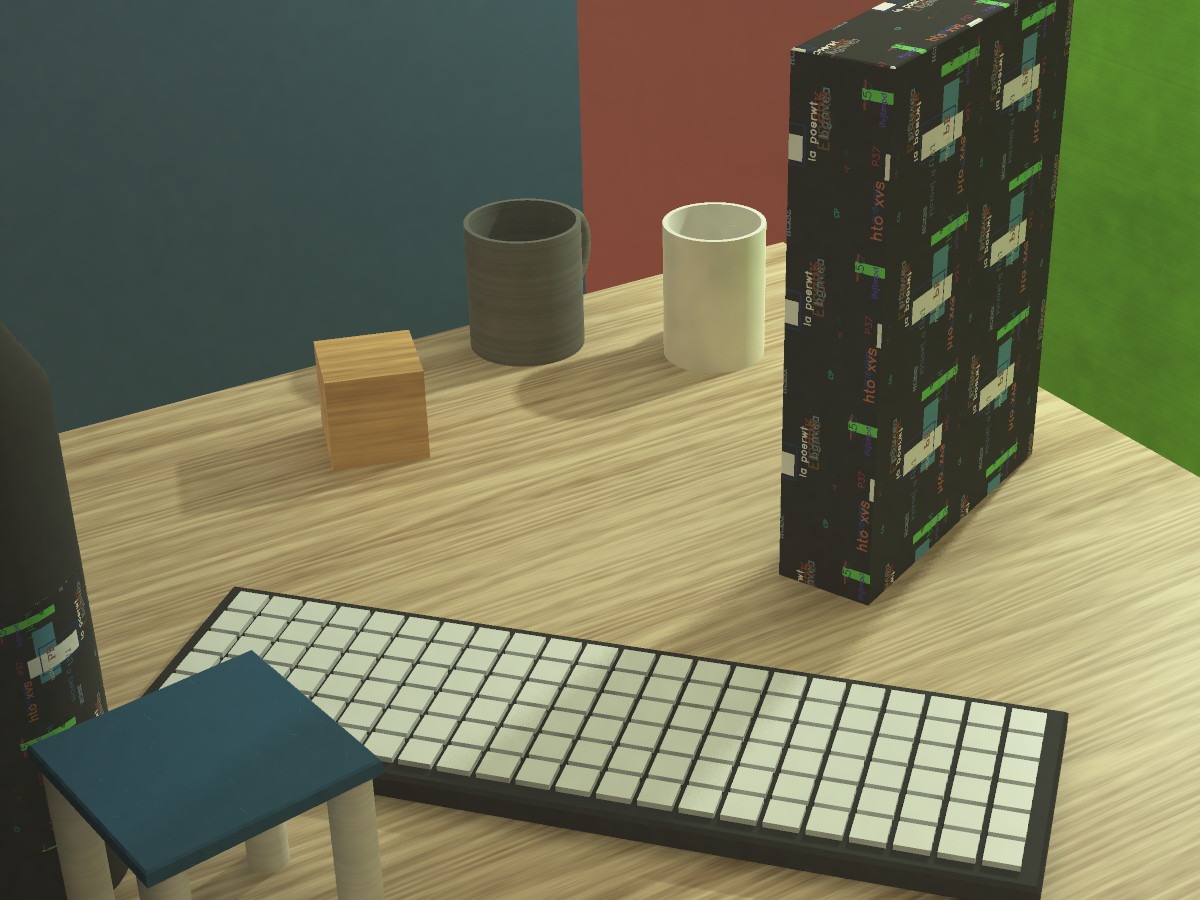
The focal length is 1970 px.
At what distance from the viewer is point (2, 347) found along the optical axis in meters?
0.746

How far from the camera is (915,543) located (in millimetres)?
1064

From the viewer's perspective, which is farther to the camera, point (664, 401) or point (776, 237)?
point (776, 237)

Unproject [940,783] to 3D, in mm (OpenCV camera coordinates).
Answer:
(152, 149, 880)

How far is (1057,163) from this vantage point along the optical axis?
1.083 m

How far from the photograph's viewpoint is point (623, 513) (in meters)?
1.126

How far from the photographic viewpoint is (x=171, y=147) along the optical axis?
5.034 feet

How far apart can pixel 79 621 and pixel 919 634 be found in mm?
431

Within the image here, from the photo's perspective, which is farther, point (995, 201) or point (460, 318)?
point (460, 318)

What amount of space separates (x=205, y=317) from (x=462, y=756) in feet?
2.594

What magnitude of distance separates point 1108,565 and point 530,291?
1.353 ft

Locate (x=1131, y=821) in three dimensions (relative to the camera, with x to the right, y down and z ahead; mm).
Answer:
(237, 166, 880)

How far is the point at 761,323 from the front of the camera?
4.208 feet

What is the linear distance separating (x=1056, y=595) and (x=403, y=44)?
79.8cm

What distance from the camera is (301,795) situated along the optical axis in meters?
0.747

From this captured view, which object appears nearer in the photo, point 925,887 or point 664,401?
point 925,887

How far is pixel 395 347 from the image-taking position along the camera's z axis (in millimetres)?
1189
